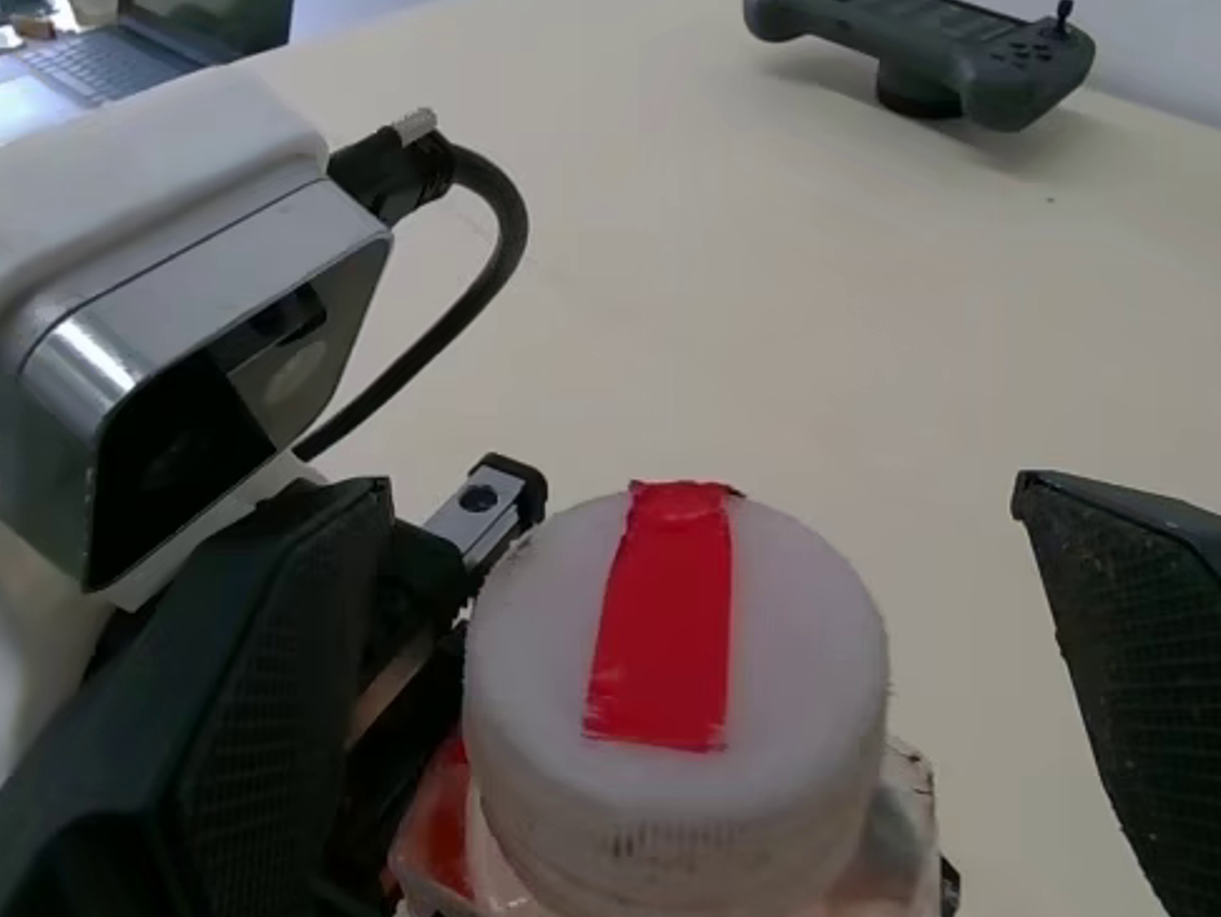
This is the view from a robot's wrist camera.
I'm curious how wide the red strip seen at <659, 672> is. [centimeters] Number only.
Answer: 1.2
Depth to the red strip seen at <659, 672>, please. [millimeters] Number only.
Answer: 88
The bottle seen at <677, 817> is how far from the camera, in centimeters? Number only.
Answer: 7.9
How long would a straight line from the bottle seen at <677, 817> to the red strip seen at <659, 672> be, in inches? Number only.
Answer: 0.5
